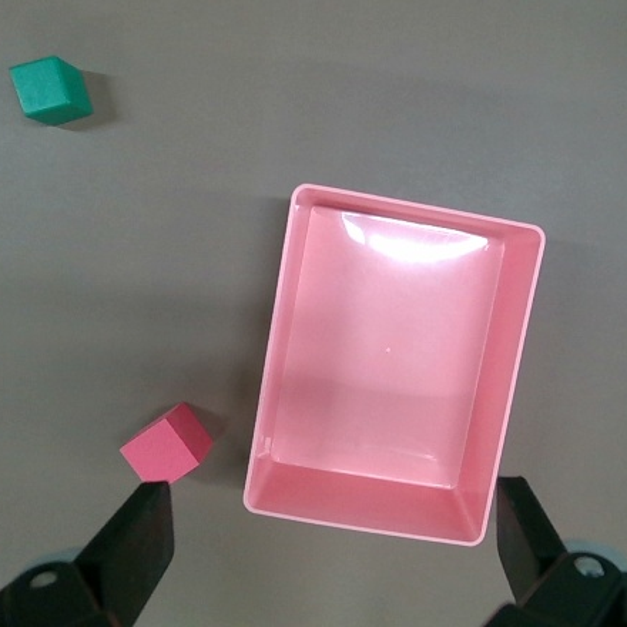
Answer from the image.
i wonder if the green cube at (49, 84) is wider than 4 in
No.
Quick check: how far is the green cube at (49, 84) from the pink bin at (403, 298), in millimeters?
421 mm.
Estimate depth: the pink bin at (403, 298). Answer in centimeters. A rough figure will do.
61 cm.
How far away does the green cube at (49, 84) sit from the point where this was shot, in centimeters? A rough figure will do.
54 cm.
